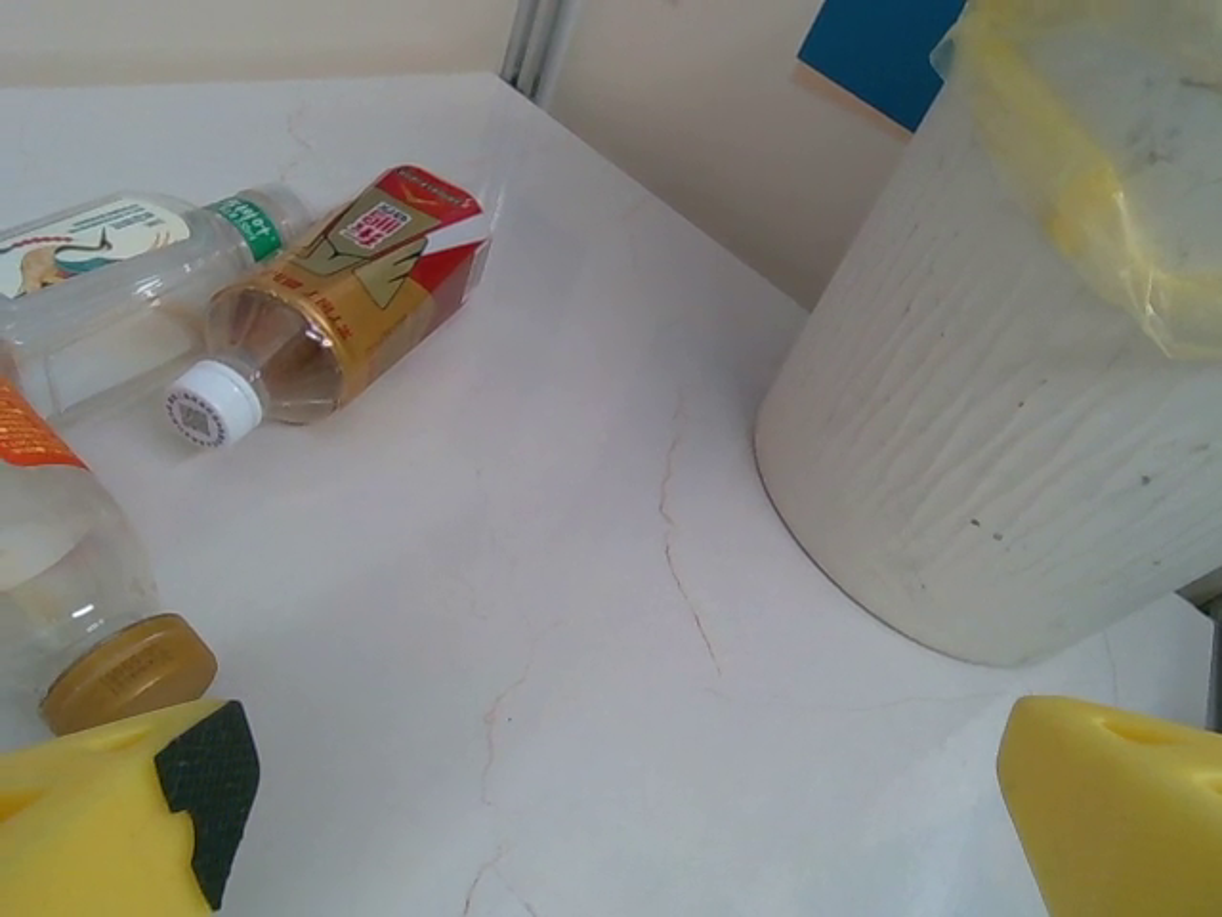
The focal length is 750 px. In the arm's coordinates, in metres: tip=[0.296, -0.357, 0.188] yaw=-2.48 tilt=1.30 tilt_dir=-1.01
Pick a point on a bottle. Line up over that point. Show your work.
Bottle: at (302, 333)
Where the gripper would land: below the image
Offset right in the image ≈ -0.090 m
Offset up in the image ≈ 0.200 m
Image right, in the arm's axes = (cos(yaw), sin(yaw)) = (cos(-2.48), sin(-2.48)) = (-0.789, -0.614)
Image up, in the arm's axes = (-sin(yaw), cos(yaw)) = (0.614, -0.789)
Move = offset right × image right + offset up × image up = -0.090 × (-0.789, -0.614) + 0.200 × (0.614, -0.789) = (0.194, -0.103) m
Goal = tip + move = (0.296, -0.357) + (0.194, -0.103) = (0.490, -0.460) m
Length of the move = √(0.194² + (-0.103)²) = 0.220 m
Lined up to begin with (within 0.02 m)? 0.220 ≥ 0.02, so no
